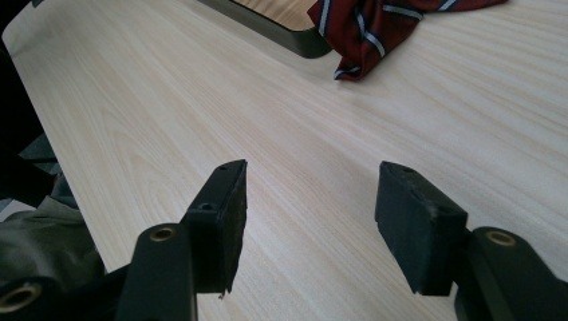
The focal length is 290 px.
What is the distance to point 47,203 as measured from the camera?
357 millimetres

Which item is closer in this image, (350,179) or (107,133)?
(350,179)

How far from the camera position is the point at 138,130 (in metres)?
0.273

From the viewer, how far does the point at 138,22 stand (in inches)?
13.42

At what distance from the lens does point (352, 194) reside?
0.181 metres

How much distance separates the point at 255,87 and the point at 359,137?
98 millimetres

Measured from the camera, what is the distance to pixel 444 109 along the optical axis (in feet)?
0.587

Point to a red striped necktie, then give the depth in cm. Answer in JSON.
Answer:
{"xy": [394, 26], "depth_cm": 19.1}

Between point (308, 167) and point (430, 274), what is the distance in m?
0.129

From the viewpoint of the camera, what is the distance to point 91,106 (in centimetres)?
31.6

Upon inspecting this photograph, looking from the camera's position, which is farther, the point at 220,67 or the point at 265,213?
the point at 220,67

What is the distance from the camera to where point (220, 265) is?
2.87 inches

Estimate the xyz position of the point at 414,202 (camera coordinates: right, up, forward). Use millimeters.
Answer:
(34, -11, 76)

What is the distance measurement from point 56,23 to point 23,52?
70mm

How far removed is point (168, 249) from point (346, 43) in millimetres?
166

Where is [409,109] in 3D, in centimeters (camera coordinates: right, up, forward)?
(8.1, 3.3, 18.7)

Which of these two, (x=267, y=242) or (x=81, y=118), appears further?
(x=81, y=118)

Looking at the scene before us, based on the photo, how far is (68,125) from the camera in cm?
32.0
